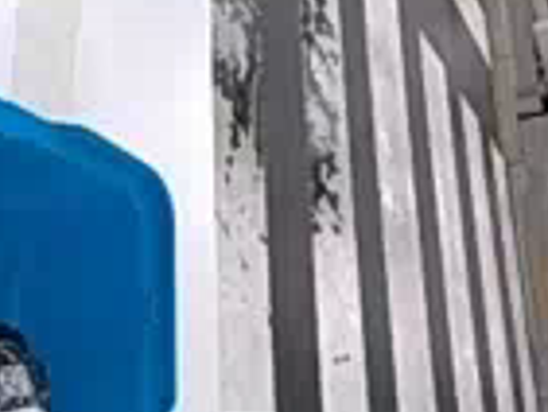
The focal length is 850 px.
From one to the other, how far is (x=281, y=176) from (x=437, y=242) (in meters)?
1.740

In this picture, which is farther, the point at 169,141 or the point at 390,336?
the point at 390,336

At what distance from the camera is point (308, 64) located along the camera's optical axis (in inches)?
120.58

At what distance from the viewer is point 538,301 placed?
6.999 metres

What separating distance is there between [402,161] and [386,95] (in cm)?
31.5

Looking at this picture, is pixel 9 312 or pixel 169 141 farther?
pixel 169 141

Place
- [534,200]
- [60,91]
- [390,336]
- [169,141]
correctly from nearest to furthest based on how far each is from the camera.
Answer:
[60,91] < [169,141] < [390,336] < [534,200]

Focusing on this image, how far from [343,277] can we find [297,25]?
907 mm

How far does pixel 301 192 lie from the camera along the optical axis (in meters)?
2.793

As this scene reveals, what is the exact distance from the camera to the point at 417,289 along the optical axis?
3.782m

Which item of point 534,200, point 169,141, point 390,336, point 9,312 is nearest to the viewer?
point 9,312

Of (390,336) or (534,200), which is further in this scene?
(534,200)

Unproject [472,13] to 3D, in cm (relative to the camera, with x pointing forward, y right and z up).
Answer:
(640.9, 154.2, 150.6)

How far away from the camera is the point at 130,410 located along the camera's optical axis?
41.2 cm

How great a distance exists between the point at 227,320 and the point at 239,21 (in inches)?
36.15

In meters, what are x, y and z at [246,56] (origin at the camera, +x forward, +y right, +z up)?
(2.597, -0.070, 0.450)

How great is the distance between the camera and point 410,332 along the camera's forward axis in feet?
11.668

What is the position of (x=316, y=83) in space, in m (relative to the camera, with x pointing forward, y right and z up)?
(3.080, 0.163, 0.443)

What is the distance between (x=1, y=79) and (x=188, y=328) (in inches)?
7.91

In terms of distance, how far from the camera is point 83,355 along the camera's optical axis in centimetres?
42.4

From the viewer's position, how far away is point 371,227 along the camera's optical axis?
10.926 ft

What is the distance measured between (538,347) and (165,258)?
6810 millimetres

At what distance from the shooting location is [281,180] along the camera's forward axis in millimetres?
2682
